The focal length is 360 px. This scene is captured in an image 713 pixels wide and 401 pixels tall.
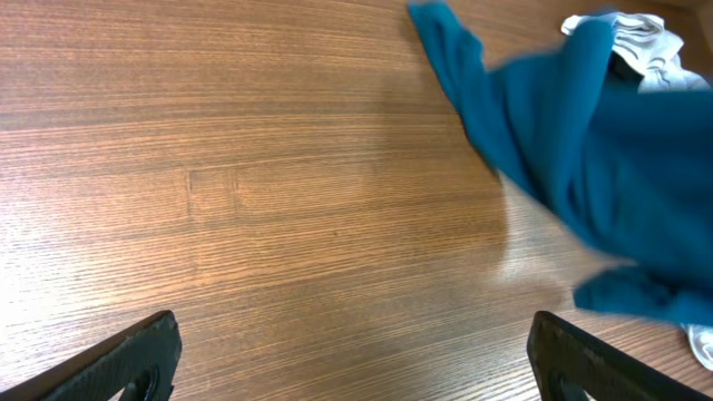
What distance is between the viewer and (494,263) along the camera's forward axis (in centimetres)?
38.5

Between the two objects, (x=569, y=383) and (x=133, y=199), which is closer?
(x=569, y=383)

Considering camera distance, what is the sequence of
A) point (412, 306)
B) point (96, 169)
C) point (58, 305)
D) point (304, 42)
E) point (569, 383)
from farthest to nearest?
point (304, 42) → point (412, 306) → point (96, 169) → point (58, 305) → point (569, 383)

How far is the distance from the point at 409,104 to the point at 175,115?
23.2cm

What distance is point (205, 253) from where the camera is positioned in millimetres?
285

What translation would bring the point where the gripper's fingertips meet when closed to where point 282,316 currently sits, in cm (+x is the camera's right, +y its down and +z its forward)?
(-6.0, 6.1, 19.9)

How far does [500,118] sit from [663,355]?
36.9 centimetres

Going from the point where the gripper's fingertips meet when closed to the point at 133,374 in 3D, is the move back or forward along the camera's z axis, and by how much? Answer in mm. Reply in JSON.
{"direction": "back", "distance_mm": 19}

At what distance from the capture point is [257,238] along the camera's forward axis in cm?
30.2

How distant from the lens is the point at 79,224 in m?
0.259

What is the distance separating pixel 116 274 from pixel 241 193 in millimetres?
108

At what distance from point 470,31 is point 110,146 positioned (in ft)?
1.379

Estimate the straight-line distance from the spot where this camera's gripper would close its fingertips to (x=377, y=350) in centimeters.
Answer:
24.2

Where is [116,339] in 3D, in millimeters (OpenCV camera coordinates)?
(-50, 29, 75)

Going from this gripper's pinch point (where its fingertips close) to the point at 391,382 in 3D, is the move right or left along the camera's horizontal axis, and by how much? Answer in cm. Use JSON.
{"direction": "right", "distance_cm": 3.1}

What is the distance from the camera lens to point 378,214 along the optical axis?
0.349 meters

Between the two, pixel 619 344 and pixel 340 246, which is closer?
pixel 340 246

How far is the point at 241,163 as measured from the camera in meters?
0.312

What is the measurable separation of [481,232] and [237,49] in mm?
306

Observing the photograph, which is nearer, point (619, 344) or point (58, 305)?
point (58, 305)

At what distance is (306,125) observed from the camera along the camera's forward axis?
0.344m

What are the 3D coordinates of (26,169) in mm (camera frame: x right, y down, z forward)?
(-236, -22, 255)

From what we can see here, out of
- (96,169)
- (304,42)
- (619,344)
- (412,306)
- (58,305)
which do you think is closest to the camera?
(58,305)

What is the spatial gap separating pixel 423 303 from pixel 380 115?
0.194 metres

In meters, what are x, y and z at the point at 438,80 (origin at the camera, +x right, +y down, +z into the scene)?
(0.094, -0.140, 0.419)

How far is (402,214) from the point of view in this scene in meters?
0.358

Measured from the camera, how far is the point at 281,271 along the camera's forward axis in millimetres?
303
